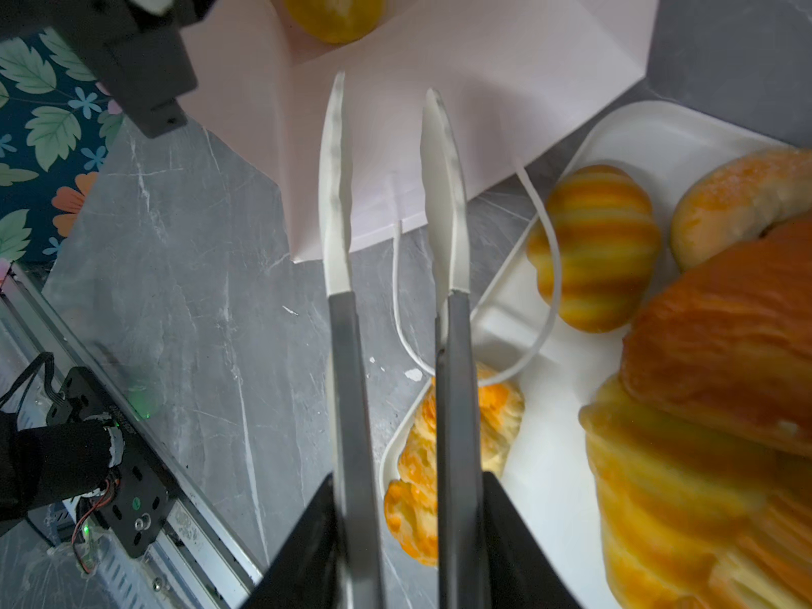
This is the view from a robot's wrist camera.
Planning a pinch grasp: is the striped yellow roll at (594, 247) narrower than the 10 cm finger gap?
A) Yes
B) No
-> A
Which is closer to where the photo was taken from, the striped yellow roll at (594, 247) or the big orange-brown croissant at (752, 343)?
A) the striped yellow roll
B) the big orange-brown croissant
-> B
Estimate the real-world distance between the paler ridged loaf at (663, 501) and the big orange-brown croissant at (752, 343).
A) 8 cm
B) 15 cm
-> A
